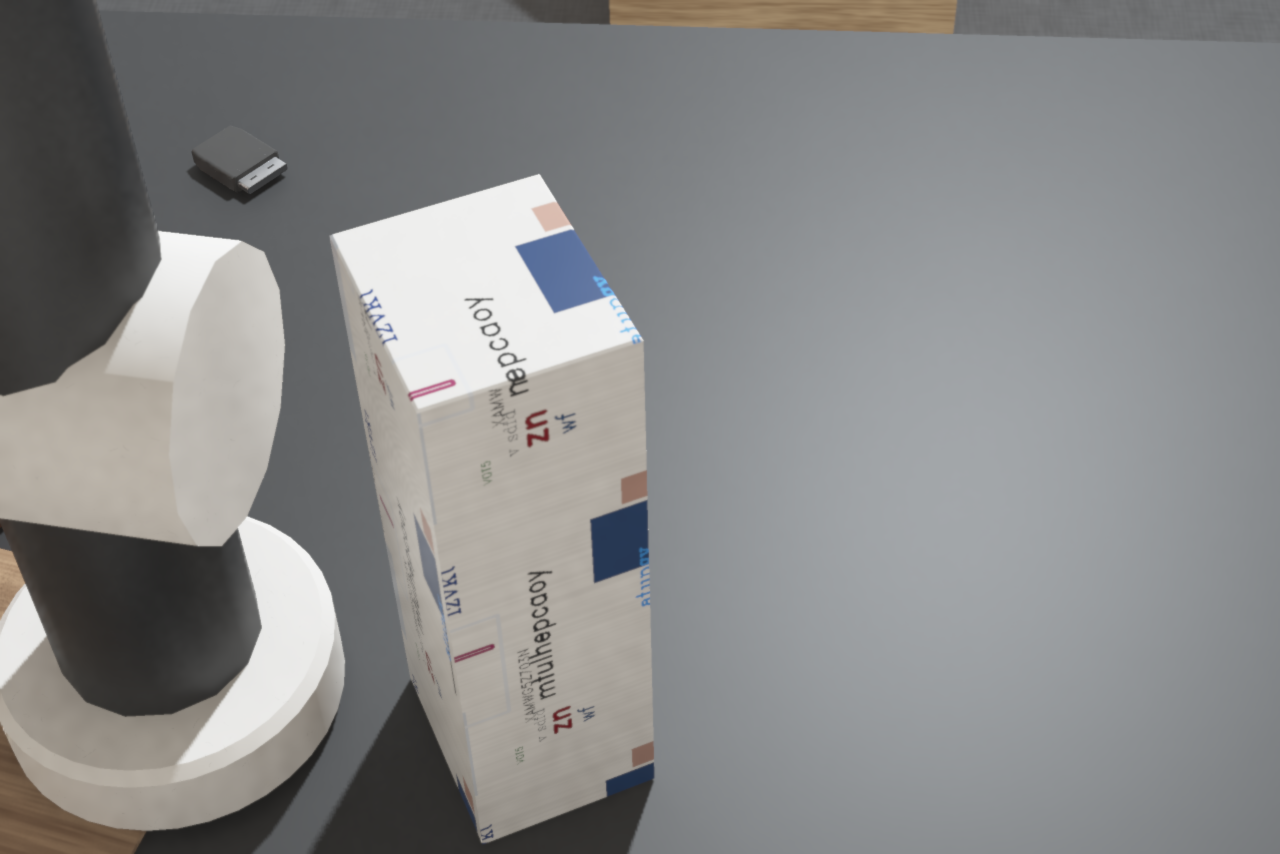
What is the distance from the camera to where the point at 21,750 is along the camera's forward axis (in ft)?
2.131

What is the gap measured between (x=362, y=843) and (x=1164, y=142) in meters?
0.502

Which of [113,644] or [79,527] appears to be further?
[113,644]

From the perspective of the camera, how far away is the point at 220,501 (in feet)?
1.889

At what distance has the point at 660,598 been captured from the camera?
728mm

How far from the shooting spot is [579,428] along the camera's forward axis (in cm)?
53.0

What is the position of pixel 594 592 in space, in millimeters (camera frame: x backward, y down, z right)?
(-584, 50, -14)

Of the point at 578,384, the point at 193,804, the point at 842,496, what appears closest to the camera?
the point at 578,384

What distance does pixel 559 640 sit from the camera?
1.949 ft

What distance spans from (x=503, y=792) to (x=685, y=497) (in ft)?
0.544

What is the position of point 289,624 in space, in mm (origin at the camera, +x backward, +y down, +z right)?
(-677, 69, -123)

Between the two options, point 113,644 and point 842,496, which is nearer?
point 113,644

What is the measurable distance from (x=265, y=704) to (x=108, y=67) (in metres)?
0.244

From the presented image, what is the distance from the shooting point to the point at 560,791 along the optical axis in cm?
65.4

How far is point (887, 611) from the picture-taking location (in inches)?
28.42

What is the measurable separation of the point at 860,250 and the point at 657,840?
0.311 meters

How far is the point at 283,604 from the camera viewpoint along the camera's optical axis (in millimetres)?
683

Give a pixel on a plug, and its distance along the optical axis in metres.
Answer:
[238, 160], 0.894 metres
